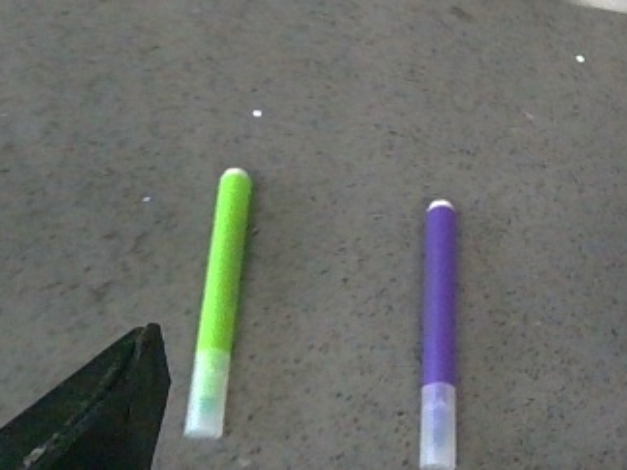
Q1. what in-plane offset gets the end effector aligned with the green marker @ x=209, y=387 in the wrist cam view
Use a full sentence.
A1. To aim the arm at the green marker, jog it 0.090 m left and 0.166 m down.

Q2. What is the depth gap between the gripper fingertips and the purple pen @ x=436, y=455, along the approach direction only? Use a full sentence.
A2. The purple pen lies ahead of the gripper tips, along the gripper axis, by 0.151 m.

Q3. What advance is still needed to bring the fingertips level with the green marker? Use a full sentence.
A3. In the pointing direction, the distance still to close between the jaws and the green marker is 0.168 m.

